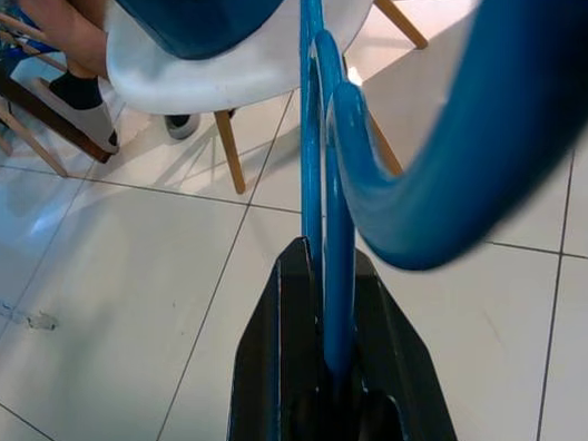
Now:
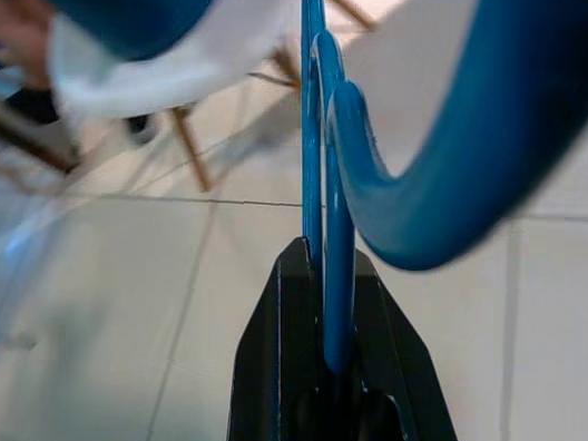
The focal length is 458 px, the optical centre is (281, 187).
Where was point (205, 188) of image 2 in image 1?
[239, 190]
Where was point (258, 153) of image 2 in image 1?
[296, 160]
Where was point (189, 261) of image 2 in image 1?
[217, 261]
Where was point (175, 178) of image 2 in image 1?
[210, 177]
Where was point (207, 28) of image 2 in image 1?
[267, 34]
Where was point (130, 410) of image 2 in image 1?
[145, 403]
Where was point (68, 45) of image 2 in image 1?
[123, 37]
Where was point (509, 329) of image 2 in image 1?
[543, 369]
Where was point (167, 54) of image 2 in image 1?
[223, 55]
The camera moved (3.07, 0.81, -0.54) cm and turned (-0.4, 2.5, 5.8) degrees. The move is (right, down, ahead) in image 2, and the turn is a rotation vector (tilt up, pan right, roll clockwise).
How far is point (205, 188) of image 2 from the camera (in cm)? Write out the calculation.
Same point in image 1: (239, 190)
Lens distortion: small
With the camera's turn undone = (239, 190) rotated by (0.4, -2.5, -5.8) degrees = (219, 192)
Parallax in x = 219 - 205 = 14 px
Pixels from centre = 219 - 281 = -62 px
Depth = (focal length * move right - pixels from centre * move ahead) / parallax = (458 * 3.07 - (-62) * (-0.54)) / 14 = (1406.06 - 33.48) / 14 = 1372.58 / 14 = 98.0 cm
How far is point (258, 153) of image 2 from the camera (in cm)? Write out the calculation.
Same point in image 1: (296, 160)
Lens distortion: small
With the camera's turn undone = (296, 160) rotated by (0.4, -2.5, -5.8) degrees = (273, 156)
Parallax in x = 273 - 258 = 15 px
Pixels from centre = 273 - 281 = -8 px
Depth = (focal length * move right - pixels from centre * move ahead) / parallax = (458 * 3.07 - (-8) * (-0.54)) / 15 = (1406.06 - 4.32) / 15 = 1401.74 / 15 = 93.4 cm
